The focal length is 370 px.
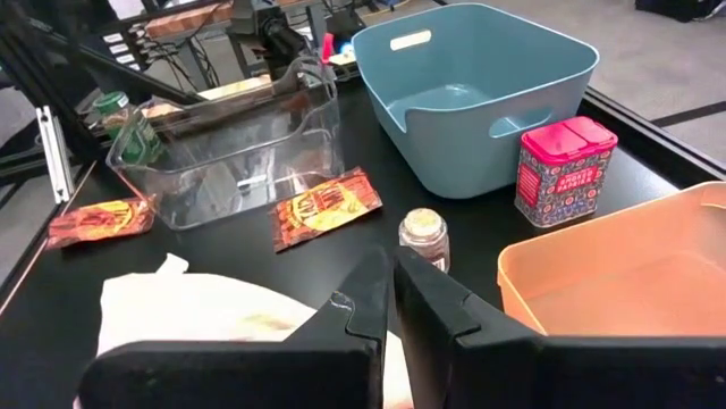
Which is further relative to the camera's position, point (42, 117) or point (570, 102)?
point (42, 117)

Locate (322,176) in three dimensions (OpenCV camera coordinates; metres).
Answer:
(-0.046, -0.029, 0.443)

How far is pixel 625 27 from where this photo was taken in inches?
99.30

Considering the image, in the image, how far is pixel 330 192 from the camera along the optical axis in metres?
0.416

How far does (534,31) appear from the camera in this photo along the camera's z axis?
41.0 centimetres

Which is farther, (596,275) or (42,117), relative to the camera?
(42,117)

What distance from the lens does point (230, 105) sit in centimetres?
62.2

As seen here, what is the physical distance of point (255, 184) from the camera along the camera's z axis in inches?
16.75

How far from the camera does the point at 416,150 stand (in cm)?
36.1

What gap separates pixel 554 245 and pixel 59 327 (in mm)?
458

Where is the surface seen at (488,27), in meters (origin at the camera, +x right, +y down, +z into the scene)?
(0.170, -0.231, 0.489)

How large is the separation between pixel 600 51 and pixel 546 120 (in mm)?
2601

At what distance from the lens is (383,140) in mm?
509

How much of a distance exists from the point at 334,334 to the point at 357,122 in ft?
1.701

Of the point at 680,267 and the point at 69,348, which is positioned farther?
the point at 69,348

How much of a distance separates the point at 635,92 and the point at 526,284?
7.315ft

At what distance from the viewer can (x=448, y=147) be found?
0.330 meters
